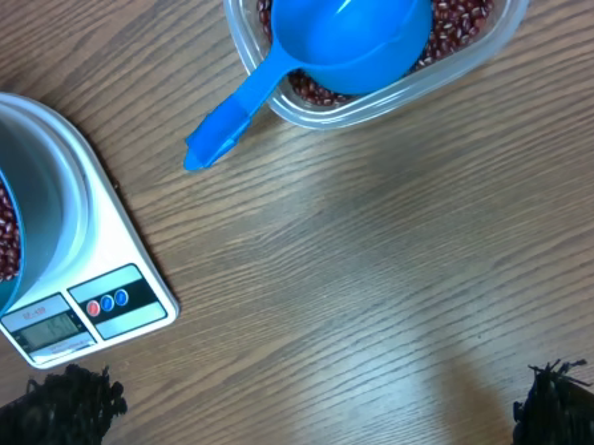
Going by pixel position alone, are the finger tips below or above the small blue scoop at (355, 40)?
The finger tips appear below the small blue scoop at (355, 40) in the picture.
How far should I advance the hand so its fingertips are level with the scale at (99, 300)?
Approximately 22.8 cm.
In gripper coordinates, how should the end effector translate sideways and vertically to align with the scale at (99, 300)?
It's 18.5 cm to the left and 12.5 cm down in the gripper's frame.
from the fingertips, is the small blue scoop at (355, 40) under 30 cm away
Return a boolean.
true
